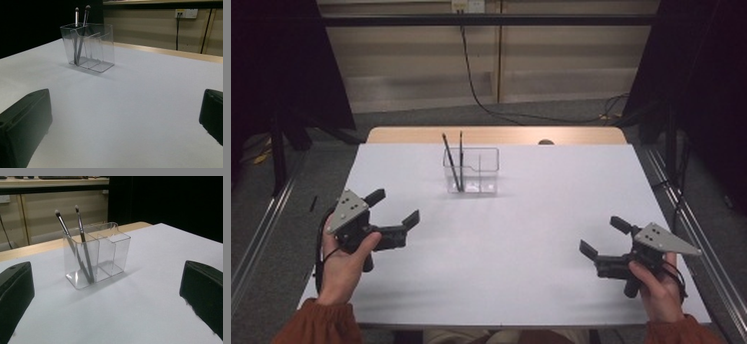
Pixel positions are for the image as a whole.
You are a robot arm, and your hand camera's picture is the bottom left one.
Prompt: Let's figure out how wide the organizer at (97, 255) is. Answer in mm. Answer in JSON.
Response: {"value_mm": 134}

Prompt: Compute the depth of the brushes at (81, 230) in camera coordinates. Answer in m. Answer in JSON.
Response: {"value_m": 0.305}

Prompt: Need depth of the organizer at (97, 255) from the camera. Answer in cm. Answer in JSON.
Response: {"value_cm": 28.5}

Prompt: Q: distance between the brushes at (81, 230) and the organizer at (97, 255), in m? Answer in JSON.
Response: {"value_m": 0.059}

